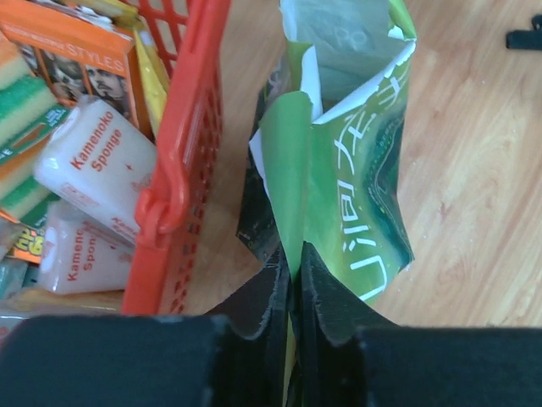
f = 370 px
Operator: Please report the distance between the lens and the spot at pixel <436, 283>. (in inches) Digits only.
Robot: 15.3
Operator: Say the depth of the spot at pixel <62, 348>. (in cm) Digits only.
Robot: 3.3
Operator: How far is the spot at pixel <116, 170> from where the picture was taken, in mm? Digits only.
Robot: 260
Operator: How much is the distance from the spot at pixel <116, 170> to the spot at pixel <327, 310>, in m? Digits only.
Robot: 0.221
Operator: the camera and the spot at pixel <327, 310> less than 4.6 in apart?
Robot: Yes
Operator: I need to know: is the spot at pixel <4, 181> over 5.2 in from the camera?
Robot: Yes
